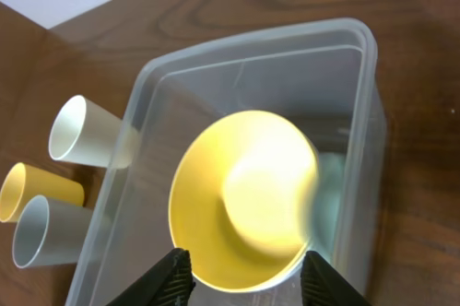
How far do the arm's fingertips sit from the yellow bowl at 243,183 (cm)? Approx. 12.9 cm.
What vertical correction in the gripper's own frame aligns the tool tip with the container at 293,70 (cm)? Up 4.8 cm.
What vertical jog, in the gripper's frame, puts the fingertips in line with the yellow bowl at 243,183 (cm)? Down 3.4 cm.
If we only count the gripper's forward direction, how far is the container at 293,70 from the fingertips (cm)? Approx. 11.3 cm.
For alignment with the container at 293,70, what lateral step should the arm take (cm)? Right 3.0 cm.
